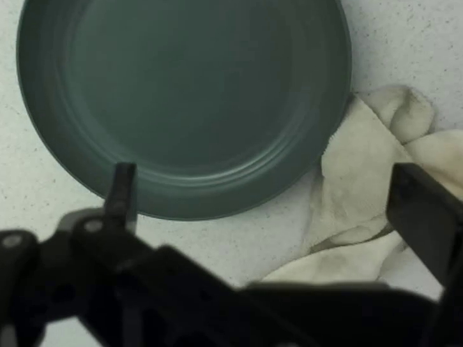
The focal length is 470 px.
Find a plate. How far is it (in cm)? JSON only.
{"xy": [186, 59], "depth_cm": 37.6}
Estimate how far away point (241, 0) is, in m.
0.355
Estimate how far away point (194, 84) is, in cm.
38.2
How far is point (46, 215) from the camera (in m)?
0.460
